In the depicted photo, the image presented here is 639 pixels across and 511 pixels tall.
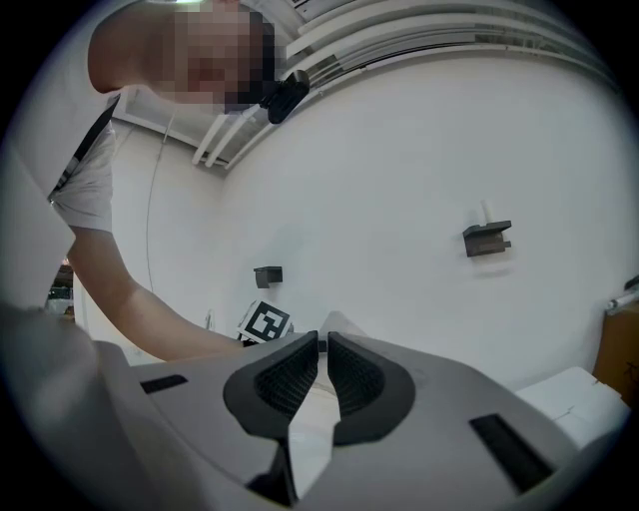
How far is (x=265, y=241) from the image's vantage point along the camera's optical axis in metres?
1.18

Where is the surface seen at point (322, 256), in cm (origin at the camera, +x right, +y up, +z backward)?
(0.4, -0.6, -86.2)

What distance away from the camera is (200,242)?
163.0cm

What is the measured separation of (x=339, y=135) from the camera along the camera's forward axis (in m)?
0.89

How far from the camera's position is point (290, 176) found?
110.8cm

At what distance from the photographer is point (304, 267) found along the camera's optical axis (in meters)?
0.93

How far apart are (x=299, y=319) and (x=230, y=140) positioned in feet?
8.75

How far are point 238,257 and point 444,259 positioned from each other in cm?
162.1

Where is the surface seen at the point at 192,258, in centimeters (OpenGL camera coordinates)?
(-161.3, -3.6, -152.1)

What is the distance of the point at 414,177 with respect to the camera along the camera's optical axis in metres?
0.62

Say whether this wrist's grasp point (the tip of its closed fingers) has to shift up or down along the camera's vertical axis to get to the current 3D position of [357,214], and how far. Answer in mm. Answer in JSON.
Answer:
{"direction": "up", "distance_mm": 277}

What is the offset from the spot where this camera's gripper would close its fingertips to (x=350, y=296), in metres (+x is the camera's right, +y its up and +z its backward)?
(0.153, -0.156, -0.637)

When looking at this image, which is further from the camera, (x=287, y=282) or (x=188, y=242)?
(x=188, y=242)

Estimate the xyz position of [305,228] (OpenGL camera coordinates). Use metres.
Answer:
(-0.112, 0.182, -0.960)

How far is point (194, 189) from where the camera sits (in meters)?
1.60

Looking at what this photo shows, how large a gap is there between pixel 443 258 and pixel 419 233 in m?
0.15

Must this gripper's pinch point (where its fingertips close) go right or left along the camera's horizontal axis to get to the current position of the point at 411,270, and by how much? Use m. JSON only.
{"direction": "right", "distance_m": 0.398}

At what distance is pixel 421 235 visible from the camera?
0.59 meters

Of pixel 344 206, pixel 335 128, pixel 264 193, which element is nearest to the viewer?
pixel 344 206

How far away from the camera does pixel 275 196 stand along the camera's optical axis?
1178mm

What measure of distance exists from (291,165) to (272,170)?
26.0cm

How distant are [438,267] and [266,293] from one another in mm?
1120

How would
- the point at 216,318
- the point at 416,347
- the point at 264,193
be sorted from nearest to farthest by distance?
1. the point at 416,347
2. the point at 264,193
3. the point at 216,318

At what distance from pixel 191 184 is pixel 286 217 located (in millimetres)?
1760

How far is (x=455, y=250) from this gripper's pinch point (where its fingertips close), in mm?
687

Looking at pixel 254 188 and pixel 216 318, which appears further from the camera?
pixel 216 318

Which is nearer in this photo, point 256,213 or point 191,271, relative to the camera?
point 256,213
